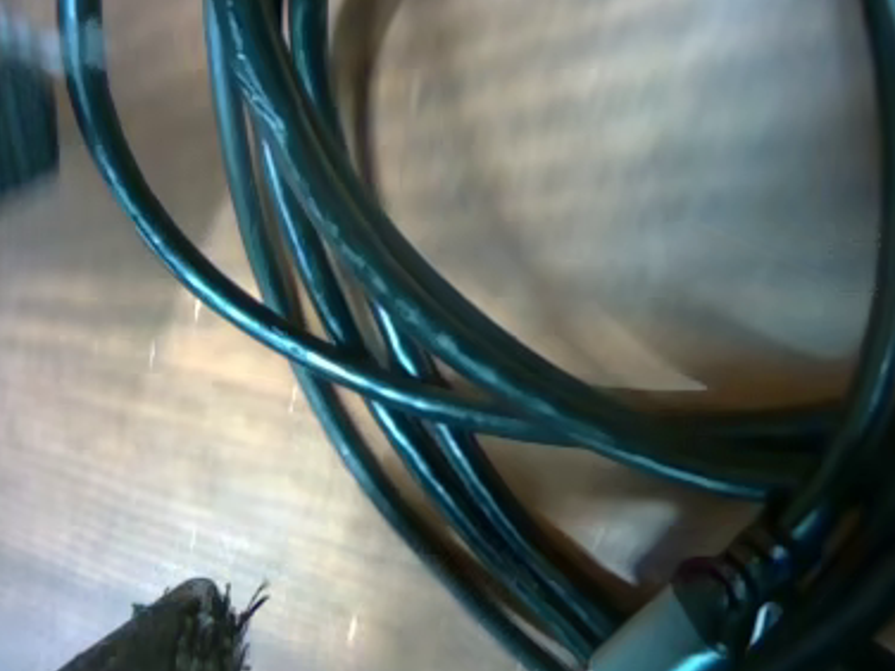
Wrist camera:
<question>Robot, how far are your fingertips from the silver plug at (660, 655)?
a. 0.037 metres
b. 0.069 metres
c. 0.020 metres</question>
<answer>c</answer>
